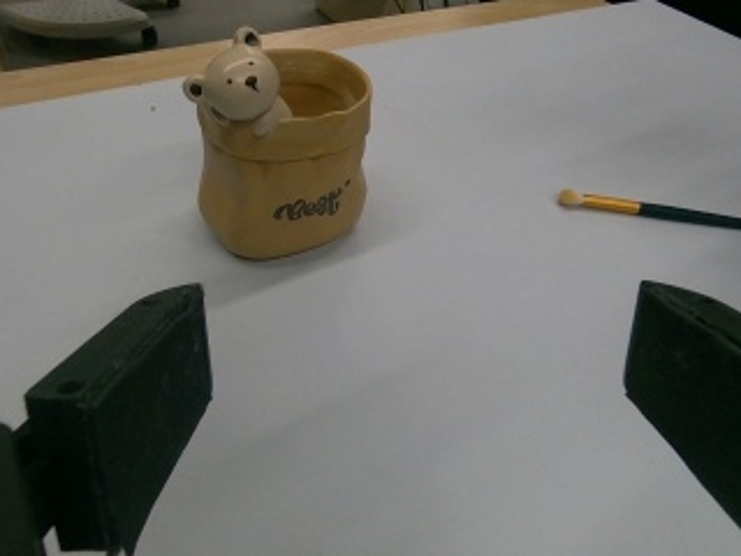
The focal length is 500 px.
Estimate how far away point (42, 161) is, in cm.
29.3
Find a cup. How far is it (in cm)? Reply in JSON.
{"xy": [283, 149], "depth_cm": 20.9}
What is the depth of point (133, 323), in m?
0.079
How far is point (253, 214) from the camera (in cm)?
23.0
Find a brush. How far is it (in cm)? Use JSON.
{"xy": [675, 211], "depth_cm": 30.6}
